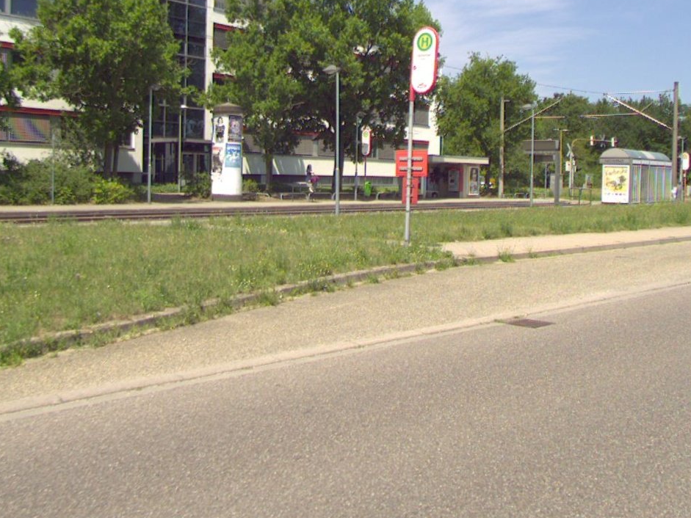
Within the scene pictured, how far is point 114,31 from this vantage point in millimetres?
26931

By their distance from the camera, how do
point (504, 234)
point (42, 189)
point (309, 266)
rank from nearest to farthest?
1. point (309, 266)
2. point (504, 234)
3. point (42, 189)

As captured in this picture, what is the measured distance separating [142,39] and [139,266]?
20.8 meters

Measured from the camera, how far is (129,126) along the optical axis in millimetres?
36115

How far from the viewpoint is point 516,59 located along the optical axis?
55.8 metres

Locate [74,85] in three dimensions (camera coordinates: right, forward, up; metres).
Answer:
(-10.85, 28.02, 6.67)

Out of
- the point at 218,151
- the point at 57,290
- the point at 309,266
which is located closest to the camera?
the point at 57,290

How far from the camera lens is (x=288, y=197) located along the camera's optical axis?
39317 mm

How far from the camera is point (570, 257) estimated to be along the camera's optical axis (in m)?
14.9

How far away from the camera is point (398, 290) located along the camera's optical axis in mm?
10209

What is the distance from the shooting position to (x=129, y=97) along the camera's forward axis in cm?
3028

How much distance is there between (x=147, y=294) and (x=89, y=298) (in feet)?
2.84

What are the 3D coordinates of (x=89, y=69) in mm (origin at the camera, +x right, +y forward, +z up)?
(-9925, 27196, 7073)

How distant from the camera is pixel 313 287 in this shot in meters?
9.84

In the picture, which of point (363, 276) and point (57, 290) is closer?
point (57, 290)

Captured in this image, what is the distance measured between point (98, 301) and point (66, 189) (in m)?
20.6

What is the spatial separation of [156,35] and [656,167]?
2745cm

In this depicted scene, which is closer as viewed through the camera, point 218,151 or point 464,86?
point 218,151

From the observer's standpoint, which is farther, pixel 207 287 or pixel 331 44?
pixel 331 44

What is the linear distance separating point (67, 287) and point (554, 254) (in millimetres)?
10479

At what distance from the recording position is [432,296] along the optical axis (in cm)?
1000

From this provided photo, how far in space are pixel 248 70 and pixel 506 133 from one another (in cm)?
2464

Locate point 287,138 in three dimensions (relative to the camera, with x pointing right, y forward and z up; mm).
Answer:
(-3667, 45273, 7312)
